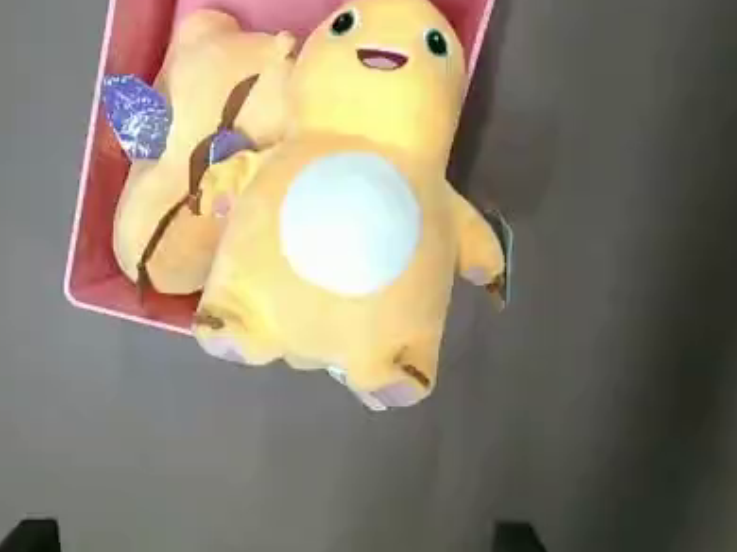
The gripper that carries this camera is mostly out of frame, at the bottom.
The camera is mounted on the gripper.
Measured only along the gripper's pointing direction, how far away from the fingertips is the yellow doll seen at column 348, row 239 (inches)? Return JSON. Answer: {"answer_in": 9.6}
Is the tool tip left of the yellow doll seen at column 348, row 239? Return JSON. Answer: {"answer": true}
